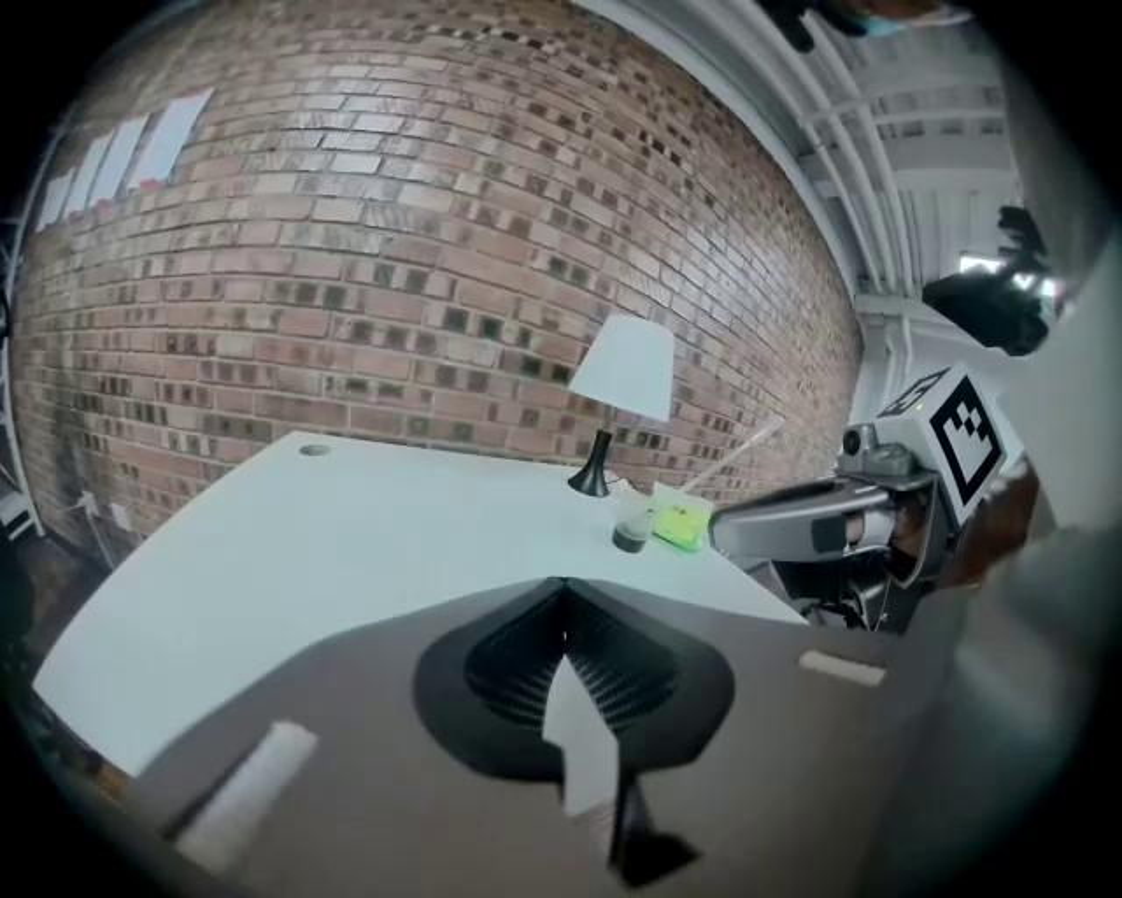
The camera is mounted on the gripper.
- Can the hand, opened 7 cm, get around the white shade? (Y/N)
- N.
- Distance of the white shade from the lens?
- About 44.5 cm.
